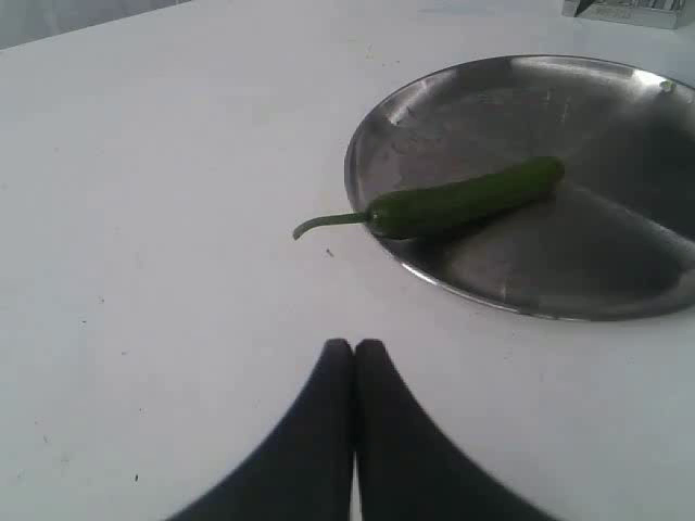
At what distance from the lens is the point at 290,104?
0.45 meters

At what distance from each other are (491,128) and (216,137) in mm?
212

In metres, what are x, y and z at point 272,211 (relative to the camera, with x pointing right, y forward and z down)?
(-0.048, 0.348, -0.017)

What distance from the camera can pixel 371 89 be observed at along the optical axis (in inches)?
18.10

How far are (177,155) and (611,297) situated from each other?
312 mm

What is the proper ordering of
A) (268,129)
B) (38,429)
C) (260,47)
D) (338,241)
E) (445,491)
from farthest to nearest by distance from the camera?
(260,47) → (268,129) → (338,241) → (38,429) → (445,491)

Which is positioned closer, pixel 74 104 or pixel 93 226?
pixel 93 226

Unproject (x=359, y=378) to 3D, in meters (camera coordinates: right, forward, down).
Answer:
(0.003, 0.096, 0.026)

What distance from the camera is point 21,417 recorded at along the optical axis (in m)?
0.25

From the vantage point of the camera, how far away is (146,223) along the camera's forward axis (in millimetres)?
352

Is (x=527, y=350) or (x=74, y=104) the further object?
(x=74, y=104)

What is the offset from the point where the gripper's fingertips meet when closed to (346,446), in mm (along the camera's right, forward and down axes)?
(-1, -39, 0)

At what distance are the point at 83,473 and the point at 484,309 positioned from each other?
0.644 feet

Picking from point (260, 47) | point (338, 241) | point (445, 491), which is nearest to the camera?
point (445, 491)

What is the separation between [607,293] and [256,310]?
179 millimetres

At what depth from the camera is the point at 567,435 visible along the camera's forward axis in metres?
0.22

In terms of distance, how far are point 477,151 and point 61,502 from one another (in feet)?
0.99

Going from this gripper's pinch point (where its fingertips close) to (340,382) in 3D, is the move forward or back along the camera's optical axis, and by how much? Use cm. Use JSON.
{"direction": "back", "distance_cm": 2.5}

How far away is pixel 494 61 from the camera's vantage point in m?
0.43

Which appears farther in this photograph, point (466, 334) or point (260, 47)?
point (260, 47)

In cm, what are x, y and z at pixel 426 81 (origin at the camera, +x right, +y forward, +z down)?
(6.3, 41.8, -12.1)

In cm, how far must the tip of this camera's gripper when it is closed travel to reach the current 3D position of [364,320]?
15.4

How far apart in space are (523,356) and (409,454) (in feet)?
0.63

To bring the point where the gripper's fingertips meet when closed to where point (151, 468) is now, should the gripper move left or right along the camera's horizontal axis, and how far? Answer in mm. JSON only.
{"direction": "left", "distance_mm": 83}

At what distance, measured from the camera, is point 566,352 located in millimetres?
247

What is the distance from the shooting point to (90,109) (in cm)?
48.8

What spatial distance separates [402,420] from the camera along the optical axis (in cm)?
8.3
